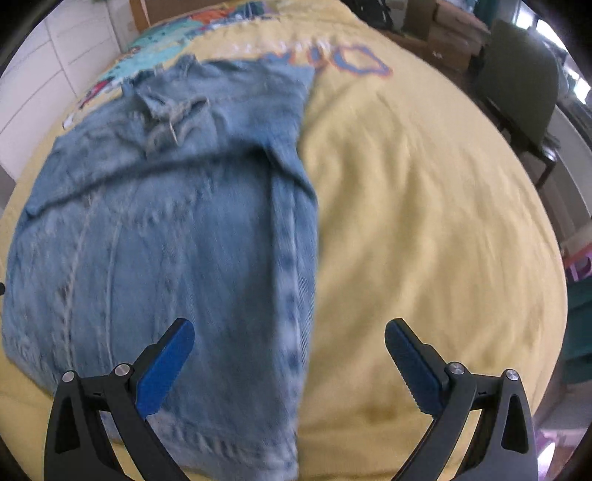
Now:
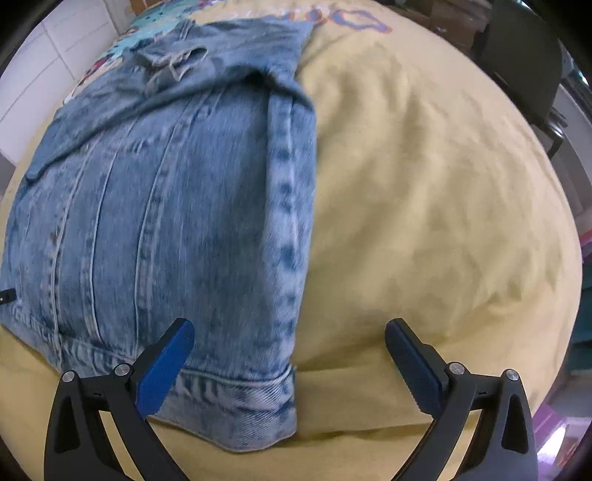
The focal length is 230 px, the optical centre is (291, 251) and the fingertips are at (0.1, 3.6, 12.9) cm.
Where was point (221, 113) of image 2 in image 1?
[225, 192]
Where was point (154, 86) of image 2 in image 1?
[154, 147]
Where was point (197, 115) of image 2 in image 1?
[200, 192]
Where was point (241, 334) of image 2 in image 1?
[254, 411]
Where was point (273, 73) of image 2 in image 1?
[276, 151]
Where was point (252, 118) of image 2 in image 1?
[256, 202]
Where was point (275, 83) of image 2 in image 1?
[278, 163]
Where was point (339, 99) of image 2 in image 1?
[340, 178]
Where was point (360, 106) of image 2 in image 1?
[360, 186]
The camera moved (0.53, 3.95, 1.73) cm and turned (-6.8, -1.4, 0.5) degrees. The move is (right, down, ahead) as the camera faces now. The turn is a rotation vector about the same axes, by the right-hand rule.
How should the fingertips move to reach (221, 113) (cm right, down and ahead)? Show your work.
Same point in image 1: (225, 192)
Lens distortion: too large to triangulate
Depth ~ 14.6 cm
Right of the camera ~ -5.3 cm
Down from the camera ~ -10.6 cm
Offset = (right, down, depth) - fingertips = (-5.3, -10.6, 14.6) - (0.1, 3.6, 12.9) = (-5.4, -14.2, 1.7) cm
Between the fingers? no
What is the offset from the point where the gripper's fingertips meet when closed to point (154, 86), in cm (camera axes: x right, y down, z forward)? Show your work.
Same point in image 1: (154, 147)
Lens distortion: too large to triangulate
Depth ~ 15.6 cm
Right of the camera ~ -14.1 cm
Down from the camera ~ -17.0 cm
Offset = (right, down, depth) - fingertips = (-14.1, -17.0, 15.6) - (0.1, 3.6, 12.9) = (-14.2, -20.6, 2.7) cm
Between the fingers? no
